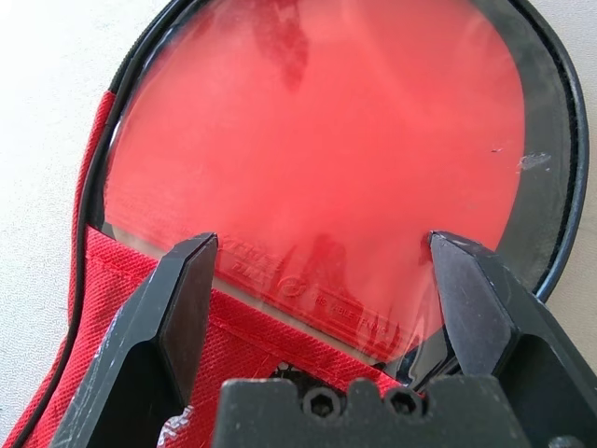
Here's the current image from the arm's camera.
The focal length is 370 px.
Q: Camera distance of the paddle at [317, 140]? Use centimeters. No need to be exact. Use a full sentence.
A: The paddle at [317, 140] appears at a camera distance of 14 centimeters.
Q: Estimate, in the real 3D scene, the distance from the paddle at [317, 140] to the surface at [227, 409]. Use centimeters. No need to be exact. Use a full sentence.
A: The segment joining the paddle at [317, 140] and the surface at [227, 409] has a length of 11 centimeters.
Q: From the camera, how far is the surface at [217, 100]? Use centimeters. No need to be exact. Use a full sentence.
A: Seen from the camera, the surface at [217, 100] lies at a depth of 15 centimeters.
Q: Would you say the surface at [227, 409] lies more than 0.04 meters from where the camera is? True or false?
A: true
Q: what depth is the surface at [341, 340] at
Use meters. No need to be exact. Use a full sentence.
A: From where the picture was taken, the surface at [341, 340] is about 0.13 meters away.
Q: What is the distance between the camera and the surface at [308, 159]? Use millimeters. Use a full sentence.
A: Measured from the camera, the surface at [308, 159] is 142 millimeters away.
